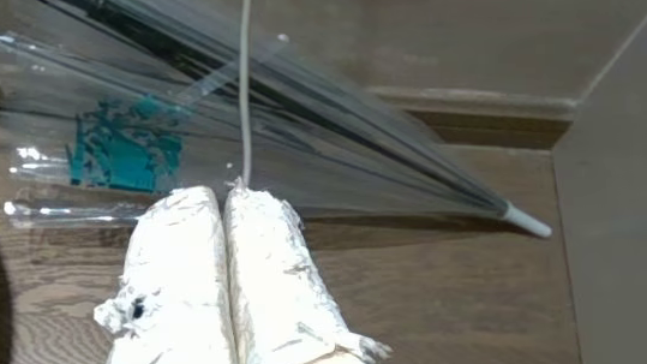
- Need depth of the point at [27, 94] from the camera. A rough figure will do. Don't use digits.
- Six hundred eighty-three millimetres.
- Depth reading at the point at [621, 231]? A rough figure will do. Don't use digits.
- Eight hundred thirteen millimetres.
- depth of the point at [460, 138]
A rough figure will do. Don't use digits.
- Nine hundred sixty-two millimetres.
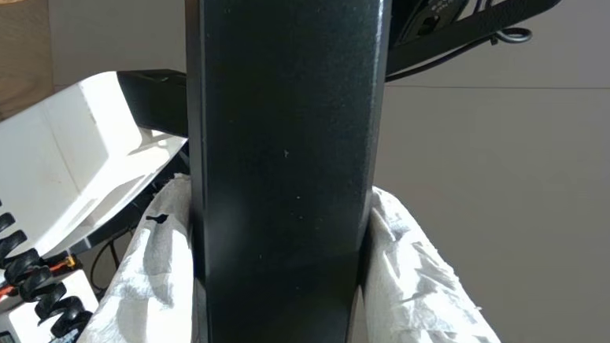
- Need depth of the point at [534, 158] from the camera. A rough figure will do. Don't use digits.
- One thousand twelve millimetres.
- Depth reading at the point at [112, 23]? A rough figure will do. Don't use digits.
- One thousand one hundred ninety-four millimetres.
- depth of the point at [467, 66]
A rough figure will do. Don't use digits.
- One thousand seventeen millimetres.
